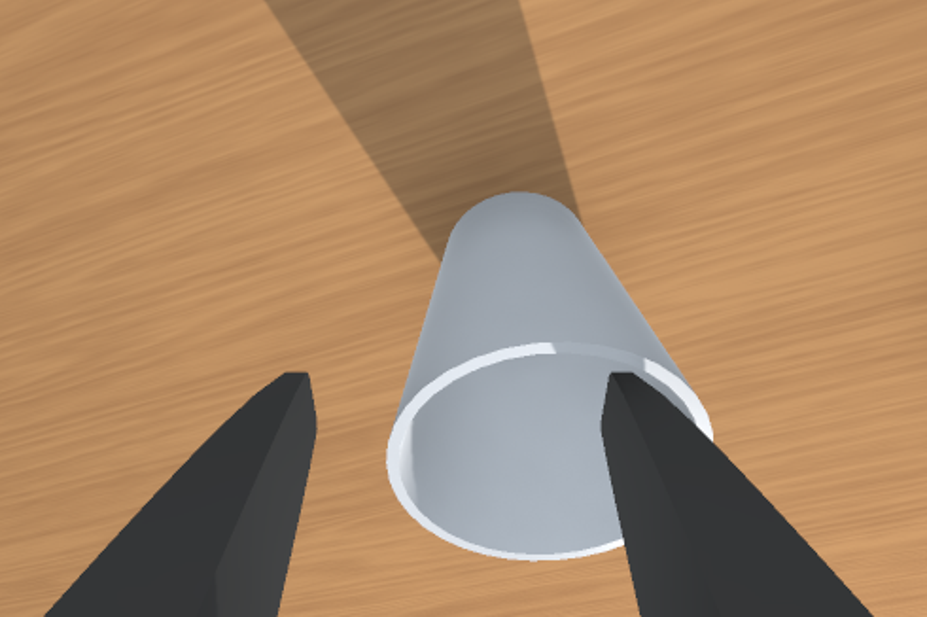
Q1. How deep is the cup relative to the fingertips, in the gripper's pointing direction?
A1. Approx. 4.2 cm.

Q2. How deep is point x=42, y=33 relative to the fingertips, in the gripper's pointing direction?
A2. Approx. 9.5 cm.

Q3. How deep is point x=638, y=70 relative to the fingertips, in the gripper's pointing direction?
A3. Approx. 9.4 cm.

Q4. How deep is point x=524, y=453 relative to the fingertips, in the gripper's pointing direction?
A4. Approx. 2.8 cm.

